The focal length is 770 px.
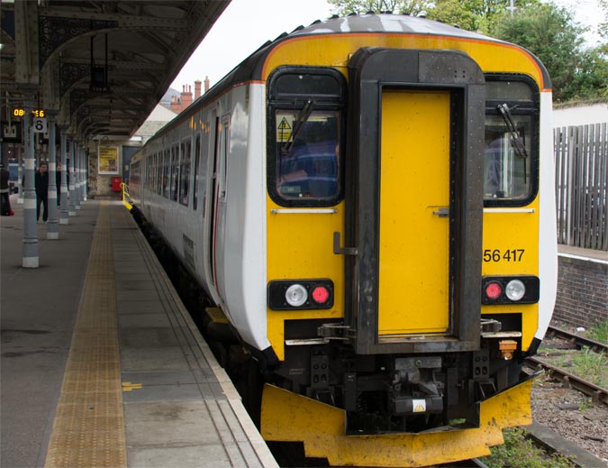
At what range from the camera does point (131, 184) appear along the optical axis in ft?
101

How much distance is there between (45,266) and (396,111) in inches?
408

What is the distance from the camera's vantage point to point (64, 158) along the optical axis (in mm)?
21891

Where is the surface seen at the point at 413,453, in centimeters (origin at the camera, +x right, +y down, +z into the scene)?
(80, 159, 558)

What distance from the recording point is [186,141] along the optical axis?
9.60m

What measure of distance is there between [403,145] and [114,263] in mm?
10137

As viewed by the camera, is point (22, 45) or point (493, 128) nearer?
point (493, 128)

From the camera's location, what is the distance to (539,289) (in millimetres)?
5641

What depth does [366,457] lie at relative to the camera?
5.58 meters

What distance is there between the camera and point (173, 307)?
9680 millimetres

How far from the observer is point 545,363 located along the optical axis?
9812 mm

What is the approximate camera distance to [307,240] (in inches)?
210

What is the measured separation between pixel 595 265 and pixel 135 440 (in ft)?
32.2

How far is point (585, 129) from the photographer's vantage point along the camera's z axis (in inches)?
626

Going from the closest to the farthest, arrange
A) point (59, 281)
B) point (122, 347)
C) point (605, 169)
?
point (122, 347) → point (59, 281) → point (605, 169)

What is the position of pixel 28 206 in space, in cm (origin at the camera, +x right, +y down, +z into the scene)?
(-486, -49, 1352)

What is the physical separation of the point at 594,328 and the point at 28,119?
1008cm

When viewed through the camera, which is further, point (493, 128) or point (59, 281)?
point (59, 281)

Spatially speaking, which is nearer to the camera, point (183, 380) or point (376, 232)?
point (376, 232)

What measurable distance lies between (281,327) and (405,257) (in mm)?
987

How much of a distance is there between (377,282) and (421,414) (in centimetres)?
134

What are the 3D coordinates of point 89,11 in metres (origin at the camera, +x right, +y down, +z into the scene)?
(-3.59, -3.73, 12.84)

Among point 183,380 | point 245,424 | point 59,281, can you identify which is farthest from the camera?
point 59,281
